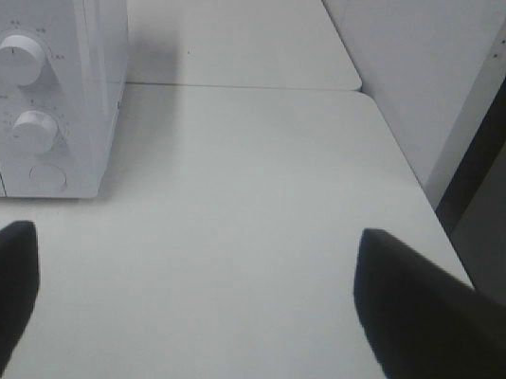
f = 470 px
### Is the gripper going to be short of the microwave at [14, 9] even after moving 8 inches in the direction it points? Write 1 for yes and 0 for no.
1

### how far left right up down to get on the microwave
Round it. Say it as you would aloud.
Left by five inches, up by one inch.

